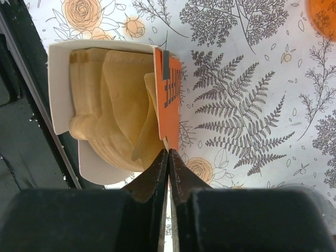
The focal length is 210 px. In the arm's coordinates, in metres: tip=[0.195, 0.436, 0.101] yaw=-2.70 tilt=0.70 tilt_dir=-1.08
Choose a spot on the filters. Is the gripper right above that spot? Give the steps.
Filters: pixel (120, 94)
Where the gripper would land: (170, 139)
Gap right in the image: about -0.029 m
Gap up in the image: about 0.044 m
Image right, in the arm's axes = (cos(yaw), sin(yaw)) = (cos(-2.70), sin(-2.70)) = (-0.904, -0.427)
Image up, in the arm's axes = (-sin(yaw), cos(yaw)) = (0.427, -0.904)
Move = gap right * image right + gap up * image up = -0.029 * (-0.904, -0.427) + 0.044 * (0.427, -0.904) = (0.045, -0.027) m
New position = tip + move = (0.195, 0.436) + (0.045, -0.027) = (0.240, 0.409) m
Length of the move = sqrt(0.045^2 + (-0.027)^2) = 0.052 m
Lined up (within 0.02 m)? 0.052 >= 0.02, so no
